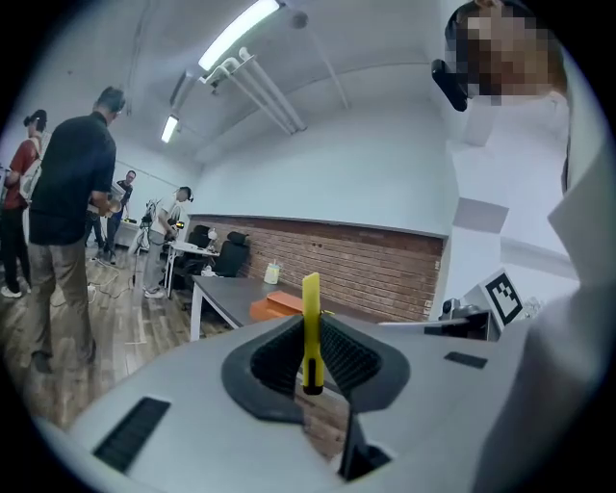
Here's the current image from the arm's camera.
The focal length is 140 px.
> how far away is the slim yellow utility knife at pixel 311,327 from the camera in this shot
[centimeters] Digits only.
10.4
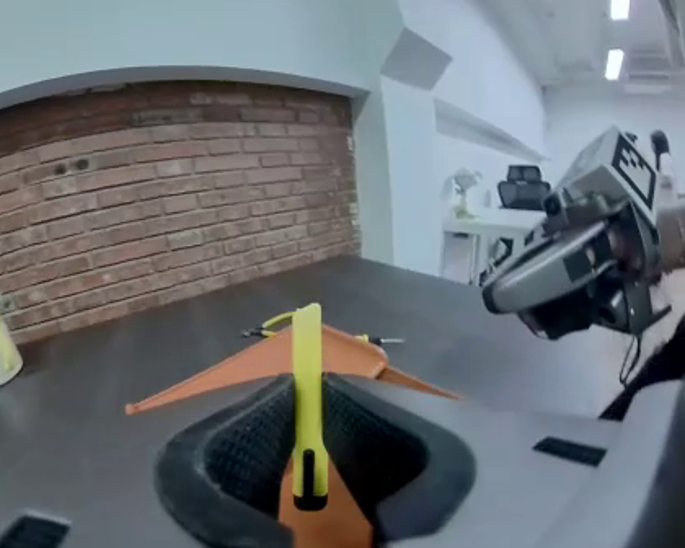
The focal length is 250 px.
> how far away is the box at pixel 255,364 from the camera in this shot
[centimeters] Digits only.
25.3
